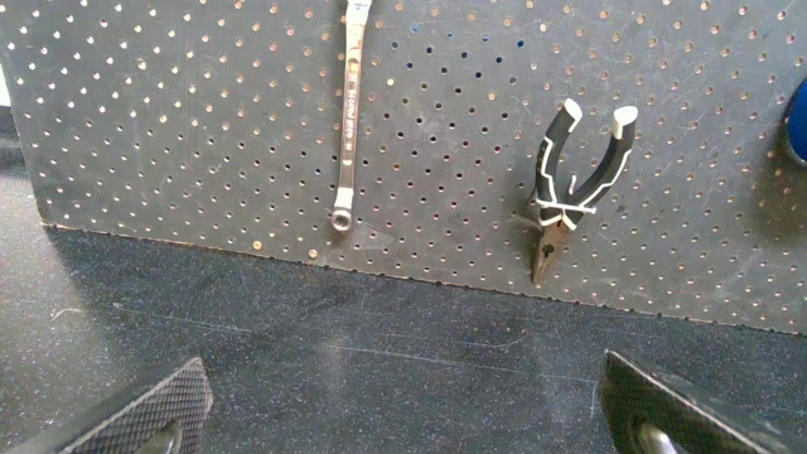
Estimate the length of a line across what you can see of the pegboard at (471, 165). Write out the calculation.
Physical size: about 63.2 cm
Endpoints: (28, 165), (792, 165)
Apparent size = 792 - 28 = 764 px
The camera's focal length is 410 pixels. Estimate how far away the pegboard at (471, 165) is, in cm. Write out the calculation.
Distance from the camera = focal length * physical size / apparent size = 410 * 63.2 / 764 = 33.9 cm
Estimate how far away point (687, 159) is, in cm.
31.6
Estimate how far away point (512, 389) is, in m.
0.284
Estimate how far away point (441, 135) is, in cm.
32.3
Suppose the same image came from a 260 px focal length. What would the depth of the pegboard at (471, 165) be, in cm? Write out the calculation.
Distance from the camera = focal length * physical size / apparent size = 260 * 63.2 / 764 = 21.5 cm
